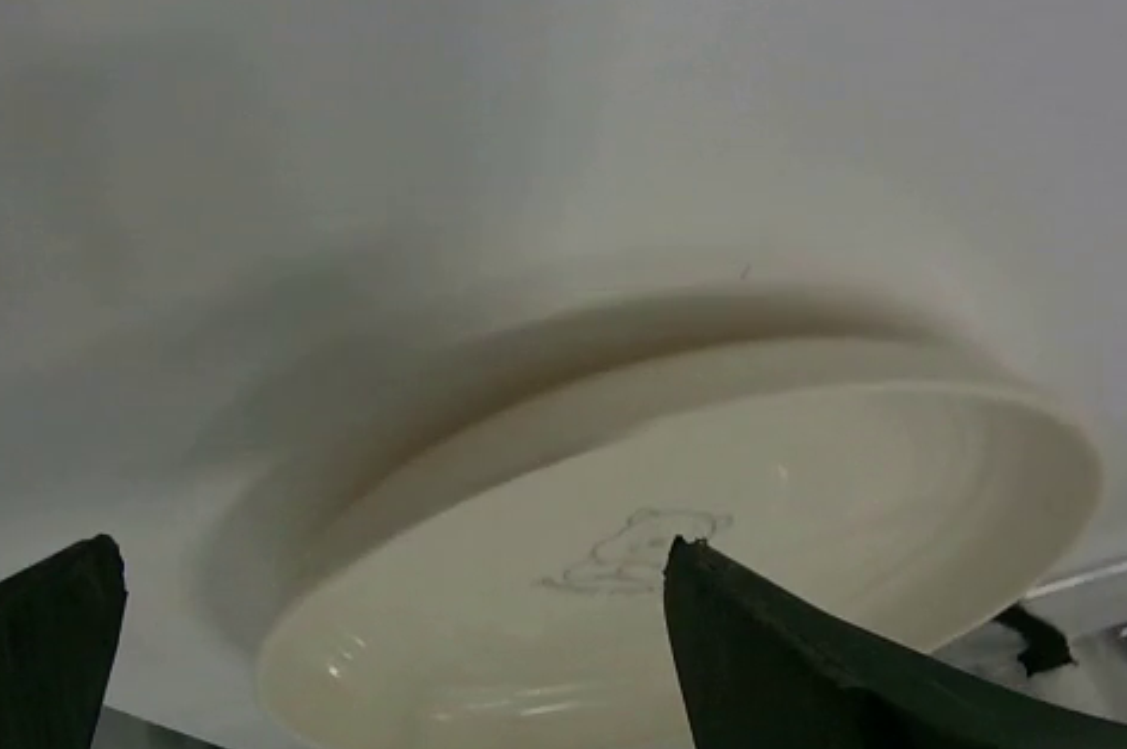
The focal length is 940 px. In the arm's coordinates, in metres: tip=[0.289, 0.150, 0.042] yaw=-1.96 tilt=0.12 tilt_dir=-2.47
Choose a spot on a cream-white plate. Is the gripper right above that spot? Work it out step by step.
Cream-white plate: at (476, 616)
Spot straight below the gripper: (373, 389)
Offset right in the image ≈ 0.022 m
Offset up in the image ≈ -0.097 m
Image right, in the arm's axes = (cos(yaw), sin(yaw)) = (cos(-1.96), sin(-1.96)) = (-0.379, -0.925)
Image up, in the arm's axes = (-sin(yaw), cos(yaw)) = (0.925, -0.379)
Move = offset right × image right + offset up × image up = 0.022 × (-0.379, -0.925) + (-0.097) × (0.925, -0.379) = (-0.098, 0.016) m
Target = tip + move = (0.289, 0.150) + (-0.098, 0.016) = (0.191, 0.166) m
Length of the move = √((-0.098)² + 0.016²) = 0.099 m
Lined up (within 0.02 m)? 0.099 ≥ 0.02, so no
